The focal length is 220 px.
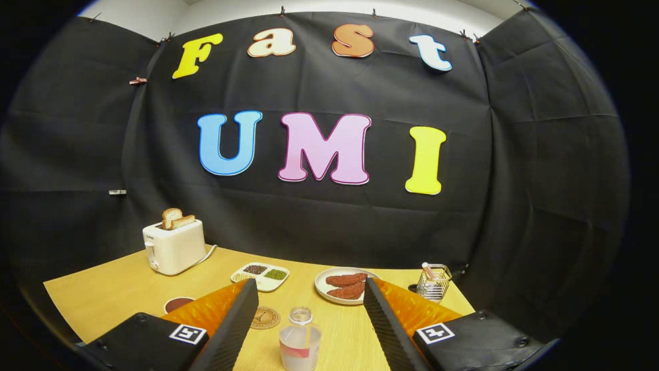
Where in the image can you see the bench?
(102, 296)

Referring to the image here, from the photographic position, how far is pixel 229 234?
85.9 centimetres

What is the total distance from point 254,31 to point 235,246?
125.7 centimetres

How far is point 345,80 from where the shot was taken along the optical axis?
828 mm

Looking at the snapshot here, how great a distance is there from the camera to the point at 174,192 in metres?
0.875

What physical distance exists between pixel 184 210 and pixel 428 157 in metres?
1.112

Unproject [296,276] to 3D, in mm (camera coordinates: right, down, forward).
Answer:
(-97, 323, 619)

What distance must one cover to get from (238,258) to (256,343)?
0.474 metres

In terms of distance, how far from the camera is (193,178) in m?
0.866

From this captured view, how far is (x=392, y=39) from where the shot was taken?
31.90 inches

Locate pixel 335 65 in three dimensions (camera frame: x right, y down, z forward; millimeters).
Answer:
(36, -602, 827)

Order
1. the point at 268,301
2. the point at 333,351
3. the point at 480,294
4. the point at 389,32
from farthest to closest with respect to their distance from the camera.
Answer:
the point at 389,32 > the point at 480,294 > the point at 268,301 > the point at 333,351

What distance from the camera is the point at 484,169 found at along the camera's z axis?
0.802 m

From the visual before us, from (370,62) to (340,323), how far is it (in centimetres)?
107.3

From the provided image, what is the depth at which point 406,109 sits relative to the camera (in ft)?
2.685

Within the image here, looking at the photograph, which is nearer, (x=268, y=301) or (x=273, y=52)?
(x=268, y=301)

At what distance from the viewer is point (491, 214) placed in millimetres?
769

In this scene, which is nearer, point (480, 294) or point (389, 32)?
point (480, 294)
